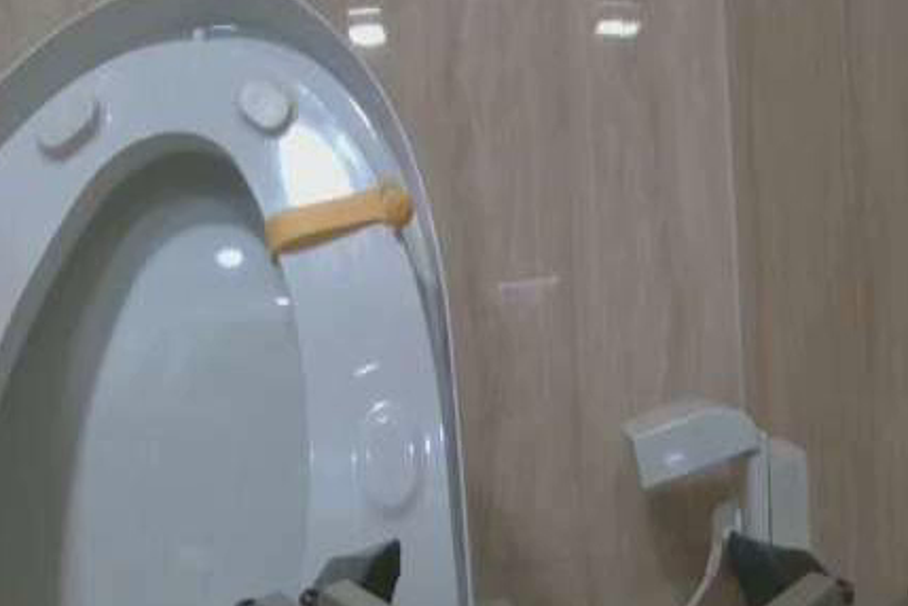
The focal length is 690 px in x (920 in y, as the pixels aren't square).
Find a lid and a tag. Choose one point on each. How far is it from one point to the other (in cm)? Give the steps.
Lid: pixel (134, 467), depth ~ 45.6 cm
Tag: pixel (337, 219), depth ~ 43.6 cm
Difference across the image ~ 18.8 cm
Depth difference = 45.6 - 43.6 = 2.0 cm
Straight-line distance = sqrt(difference across the image**2 + depth difference**2) = sqrt(18.8**2 + 2.0**2) = 18.9 cm
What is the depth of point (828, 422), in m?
0.597
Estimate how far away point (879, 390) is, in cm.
51.5
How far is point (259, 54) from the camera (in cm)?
49.1
